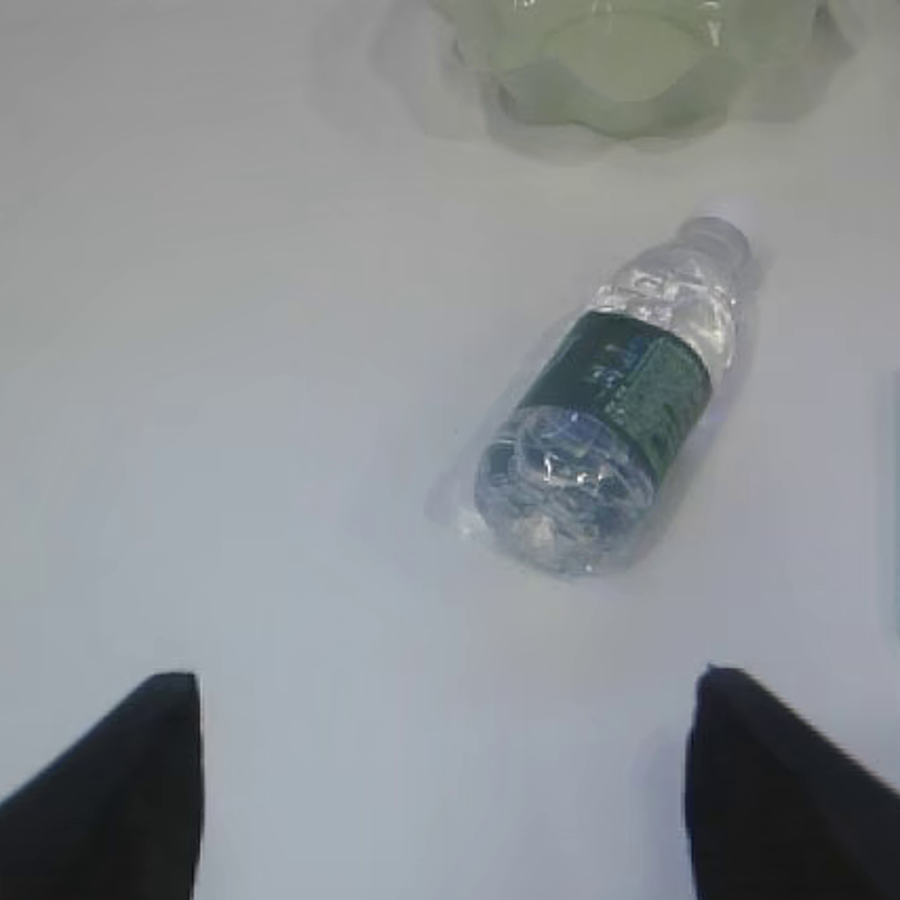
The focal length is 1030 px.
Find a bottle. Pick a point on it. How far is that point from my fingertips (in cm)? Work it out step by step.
Where the fingertips would meet: pixel (443, 744), depth ≈ 12.0 cm
Bottle: pixel (572, 475), depth ≈ 34.8 cm
Forward = object depth - fingertip depth = 34.8 - 12.0 = 22.8 cm
Right of the fingertips ≈ 4.7 cm
Down from the fingertips ≈ -3.0 cm
Straight-line distance = sqrt(forward^2 + right^2 + down^2) = sqrt(22.8^2 + 4.7^2 + (-3.0)^2) = 23.5 cm
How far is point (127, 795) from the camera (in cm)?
9.3
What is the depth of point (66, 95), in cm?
60.7
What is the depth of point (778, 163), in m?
0.513
